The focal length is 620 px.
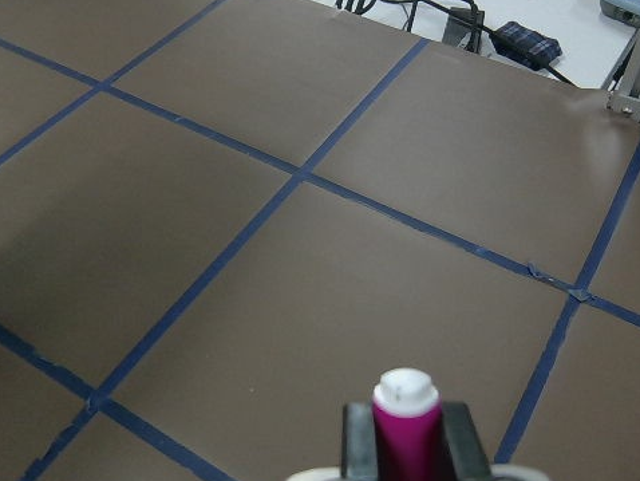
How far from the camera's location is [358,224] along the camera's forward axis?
1.644ft

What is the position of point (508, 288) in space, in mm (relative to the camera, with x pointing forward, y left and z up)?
(455, -140, -36)

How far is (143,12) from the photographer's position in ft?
2.325

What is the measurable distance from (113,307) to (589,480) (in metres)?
0.341

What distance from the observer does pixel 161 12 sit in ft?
2.321

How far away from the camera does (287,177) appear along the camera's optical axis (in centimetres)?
53.8

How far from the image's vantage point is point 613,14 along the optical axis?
2.544 ft

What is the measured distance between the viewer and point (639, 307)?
43.9cm

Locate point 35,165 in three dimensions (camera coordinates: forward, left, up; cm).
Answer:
(56.2, 25.0, 6.7)

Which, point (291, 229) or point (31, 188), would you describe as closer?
point (291, 229)

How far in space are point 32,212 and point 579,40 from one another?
649 millimetres

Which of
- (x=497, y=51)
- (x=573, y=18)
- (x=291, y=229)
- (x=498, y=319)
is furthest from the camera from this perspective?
(x=573, y=18)

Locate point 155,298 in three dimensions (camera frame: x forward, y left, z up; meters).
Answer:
(0.468, 0.120, -0.042)

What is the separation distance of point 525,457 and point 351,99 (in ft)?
1.188

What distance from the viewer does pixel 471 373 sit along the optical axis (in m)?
0.416

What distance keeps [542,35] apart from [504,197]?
14.52 inches

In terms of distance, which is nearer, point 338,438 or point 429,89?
point 338,438

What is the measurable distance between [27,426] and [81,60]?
397mm

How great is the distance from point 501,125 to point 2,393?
453 mm

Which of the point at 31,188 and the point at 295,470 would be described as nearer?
the point at 295,470

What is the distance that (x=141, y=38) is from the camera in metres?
0.678

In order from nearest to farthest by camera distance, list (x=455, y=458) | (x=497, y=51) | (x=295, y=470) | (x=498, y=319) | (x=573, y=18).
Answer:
(x=455, y=458) → (x=295, y=470) → (x=498, y=319) → (x=497, y=51) → (x=573, y=18)

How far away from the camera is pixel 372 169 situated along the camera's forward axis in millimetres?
538
